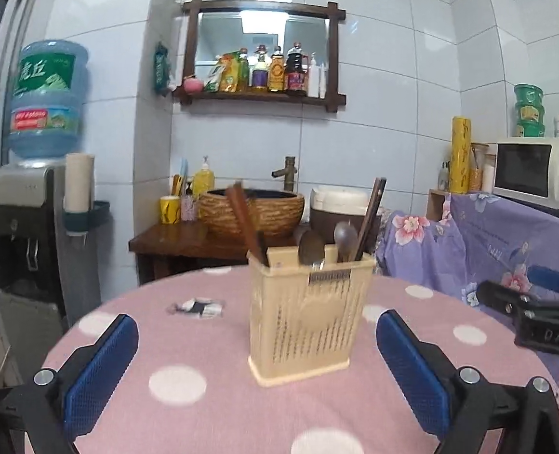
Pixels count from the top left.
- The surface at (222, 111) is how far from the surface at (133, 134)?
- 49.1 cm
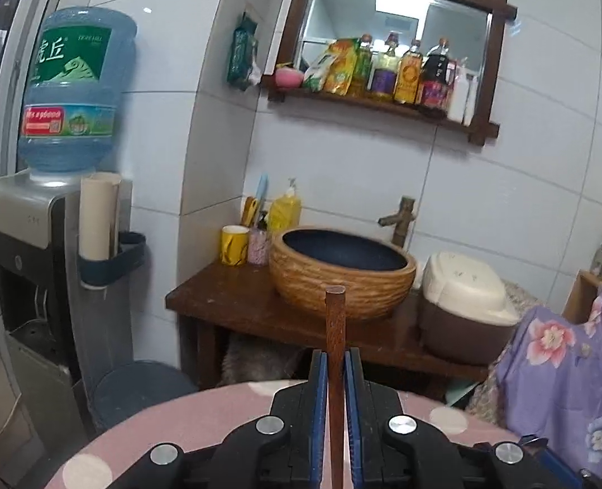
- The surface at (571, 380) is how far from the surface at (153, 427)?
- 86.2 cm
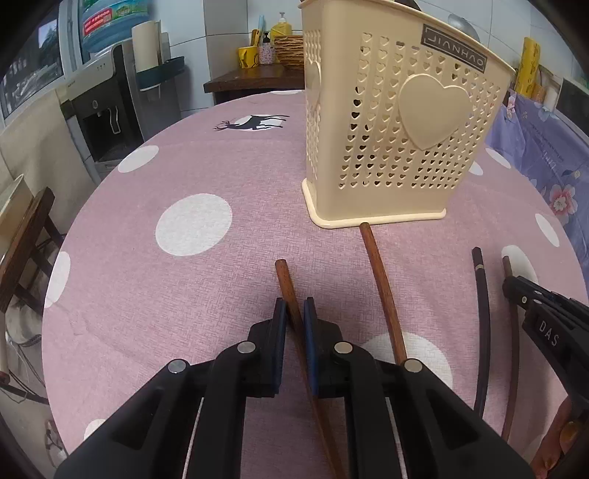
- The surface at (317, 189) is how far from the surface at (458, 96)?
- 11.4 cm
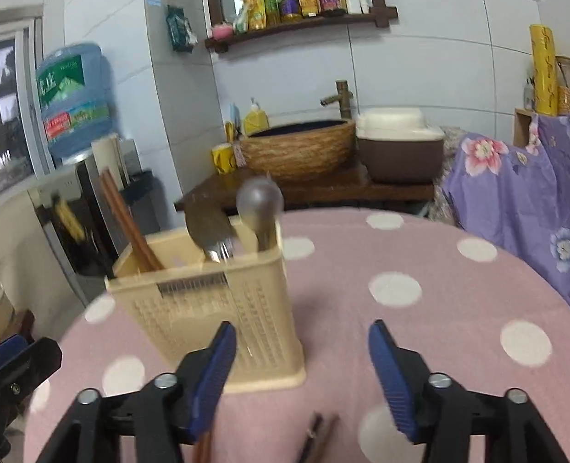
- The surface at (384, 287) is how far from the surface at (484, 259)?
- 17.7 cm
